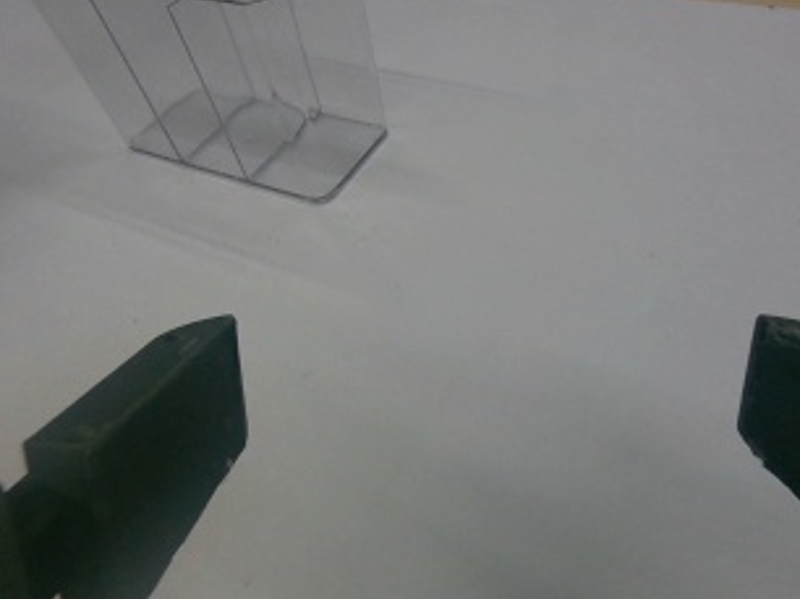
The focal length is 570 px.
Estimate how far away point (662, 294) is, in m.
0.200
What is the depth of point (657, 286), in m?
0.202
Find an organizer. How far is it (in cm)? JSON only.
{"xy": [228, 74], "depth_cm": 20.6}
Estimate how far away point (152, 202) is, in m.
0.260
